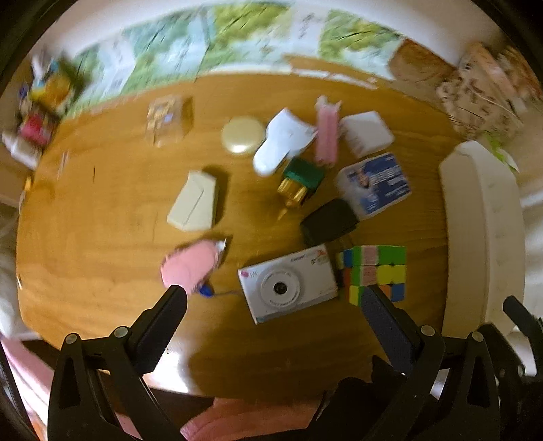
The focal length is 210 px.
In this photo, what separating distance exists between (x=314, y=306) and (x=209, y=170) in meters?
0.20

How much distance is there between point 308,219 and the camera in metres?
0.21

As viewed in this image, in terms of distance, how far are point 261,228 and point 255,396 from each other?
0.20 metres

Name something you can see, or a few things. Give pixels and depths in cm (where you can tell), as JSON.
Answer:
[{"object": "pink tube", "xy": [327, 132], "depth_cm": 22.5}, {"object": "green-capped gold bottle", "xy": [300, 181], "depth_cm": 19.5}, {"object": "wooden table", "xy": [101, 237], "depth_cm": 20.3}, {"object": "black box", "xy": [329, 222], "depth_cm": 20.5}, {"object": "round cream compact", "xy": [242, 136], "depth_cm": 22.2}, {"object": "clear packet", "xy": [166, 119]}]

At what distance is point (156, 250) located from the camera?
8.21 inches

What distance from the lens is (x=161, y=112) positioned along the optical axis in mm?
208

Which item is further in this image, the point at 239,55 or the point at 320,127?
the point at 239,55

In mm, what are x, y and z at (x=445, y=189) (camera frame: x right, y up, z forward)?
(272, 59, 240)

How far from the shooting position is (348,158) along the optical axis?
0.806ft

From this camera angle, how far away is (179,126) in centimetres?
22.0

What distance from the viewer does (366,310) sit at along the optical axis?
0.324 ft

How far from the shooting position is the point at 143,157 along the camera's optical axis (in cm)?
22.6

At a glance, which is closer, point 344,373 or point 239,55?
point 344,373

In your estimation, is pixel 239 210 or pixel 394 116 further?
pixel 394 116

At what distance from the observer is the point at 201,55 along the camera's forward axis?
264mm

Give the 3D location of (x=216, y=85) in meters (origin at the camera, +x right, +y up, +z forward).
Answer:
(-0.084, 0.212, 0.253)

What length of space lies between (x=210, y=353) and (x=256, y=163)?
21.7 cm

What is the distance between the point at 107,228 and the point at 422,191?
440 millimetres
